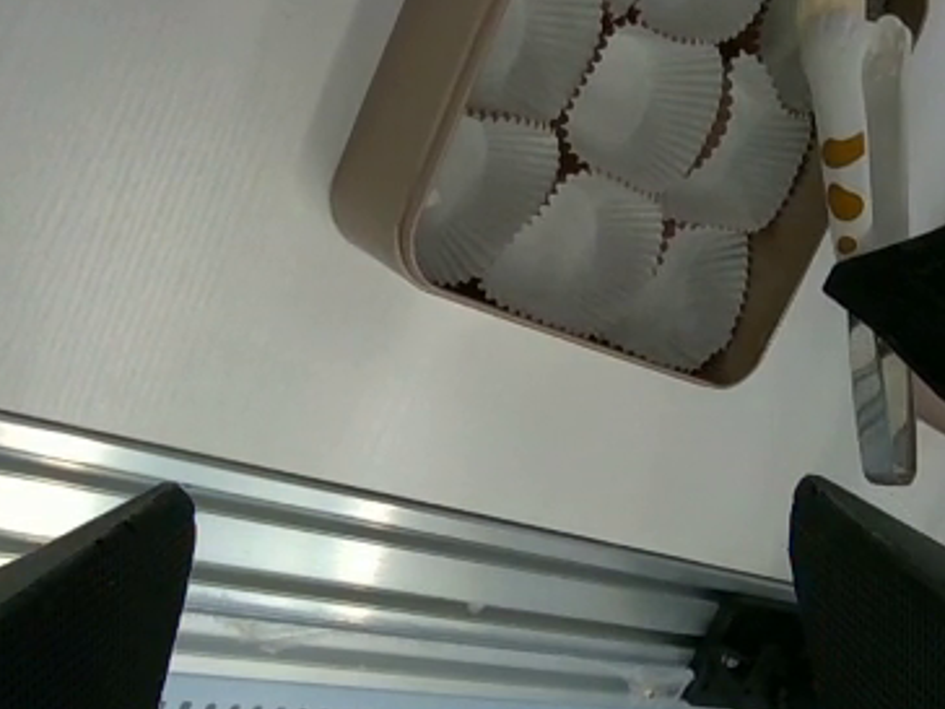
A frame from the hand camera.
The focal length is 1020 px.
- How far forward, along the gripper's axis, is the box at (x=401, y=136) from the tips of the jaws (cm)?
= 18.7
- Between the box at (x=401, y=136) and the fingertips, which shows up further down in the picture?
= The fingertips.
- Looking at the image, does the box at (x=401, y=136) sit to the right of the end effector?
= No.
